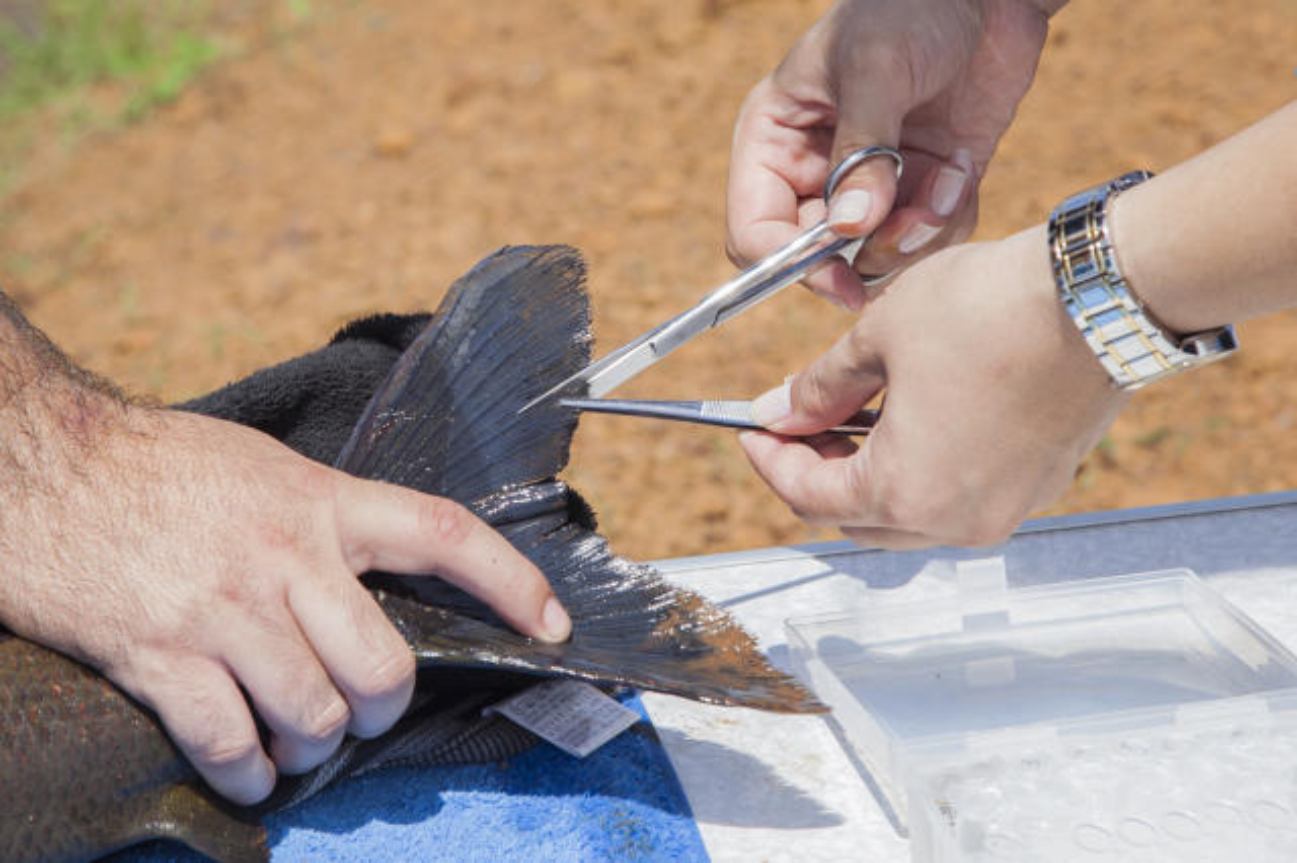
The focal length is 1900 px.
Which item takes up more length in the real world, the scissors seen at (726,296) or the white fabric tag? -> the scissors
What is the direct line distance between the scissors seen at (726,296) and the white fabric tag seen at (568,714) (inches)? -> 6.2 inches
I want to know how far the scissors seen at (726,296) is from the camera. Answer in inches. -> 26.2 inches
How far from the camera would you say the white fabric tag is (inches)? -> 24.2 inches
